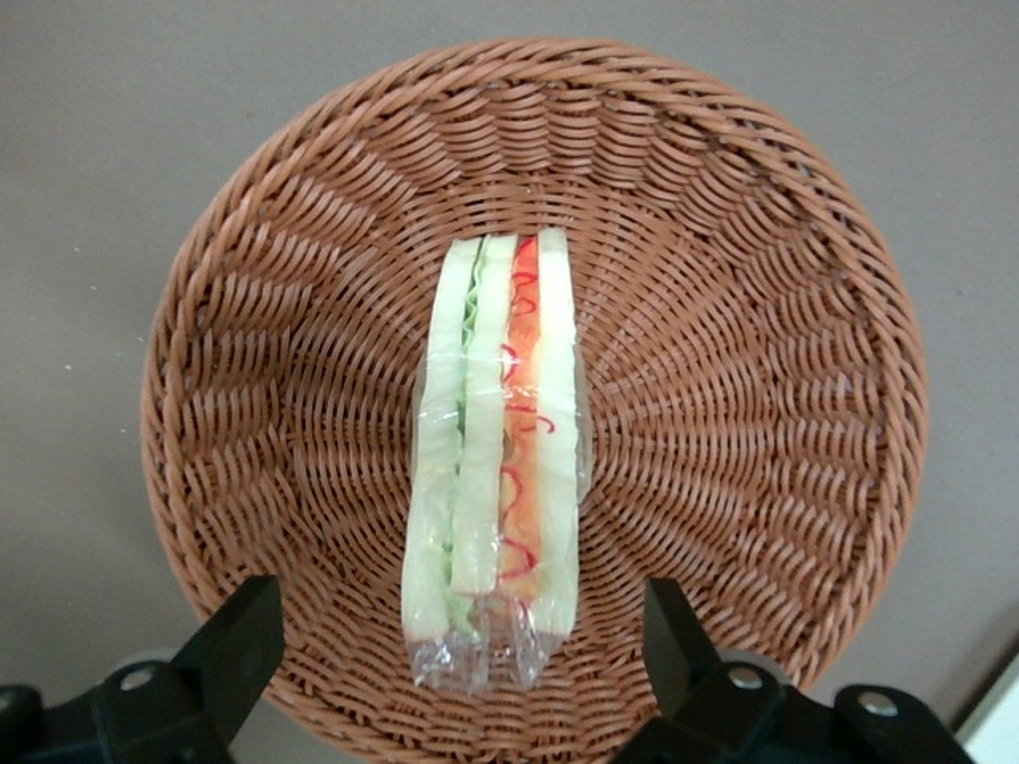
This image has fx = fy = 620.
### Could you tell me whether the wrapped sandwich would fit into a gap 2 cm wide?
No.

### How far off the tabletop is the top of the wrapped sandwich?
13.4 cm.

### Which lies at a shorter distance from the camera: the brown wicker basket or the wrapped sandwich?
The wrapped sandwich.

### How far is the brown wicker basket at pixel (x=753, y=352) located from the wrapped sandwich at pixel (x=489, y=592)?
16.7 cm.

